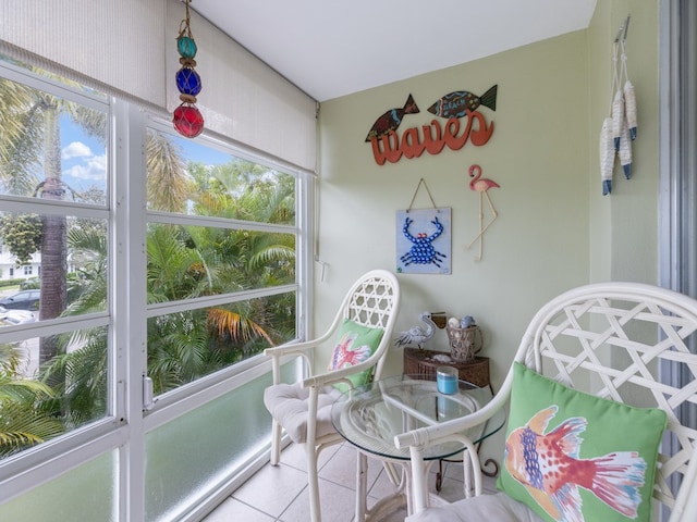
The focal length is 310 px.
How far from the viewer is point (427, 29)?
1662 millimetres

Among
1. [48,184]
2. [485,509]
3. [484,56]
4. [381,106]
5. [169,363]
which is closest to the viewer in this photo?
[485,509]

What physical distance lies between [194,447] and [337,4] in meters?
2.38

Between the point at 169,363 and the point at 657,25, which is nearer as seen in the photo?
the point at 657,25

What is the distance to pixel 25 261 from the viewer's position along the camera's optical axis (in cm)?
109

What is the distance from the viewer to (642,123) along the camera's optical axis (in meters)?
1.11

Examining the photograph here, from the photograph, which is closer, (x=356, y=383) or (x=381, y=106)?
(x=356, y=383)

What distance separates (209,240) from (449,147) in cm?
159

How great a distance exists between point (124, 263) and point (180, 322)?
1.37 ft

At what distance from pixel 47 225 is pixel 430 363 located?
1.85 meters

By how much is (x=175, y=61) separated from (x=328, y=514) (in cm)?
231

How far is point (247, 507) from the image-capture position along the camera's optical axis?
1.64 meters

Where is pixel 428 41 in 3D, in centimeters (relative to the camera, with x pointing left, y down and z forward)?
(-46, -126, 176)

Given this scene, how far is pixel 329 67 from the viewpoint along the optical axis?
2014 millimetres

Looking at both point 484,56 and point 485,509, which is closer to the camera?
point 485,509

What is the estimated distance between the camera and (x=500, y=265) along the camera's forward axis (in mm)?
1851

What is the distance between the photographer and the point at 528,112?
1.78 m

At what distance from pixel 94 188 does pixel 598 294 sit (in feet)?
6.40

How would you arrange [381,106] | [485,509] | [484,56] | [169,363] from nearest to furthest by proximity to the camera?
1. [485,509]
2. [169,363]
3. [484,56]
4. [381,106]

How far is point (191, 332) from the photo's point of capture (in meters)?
1.66

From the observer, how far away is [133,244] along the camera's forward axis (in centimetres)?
134

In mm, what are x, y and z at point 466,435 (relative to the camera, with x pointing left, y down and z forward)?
(-446, 660, 1160)

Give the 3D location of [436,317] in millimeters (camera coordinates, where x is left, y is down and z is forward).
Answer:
(-555, 355, 1946)
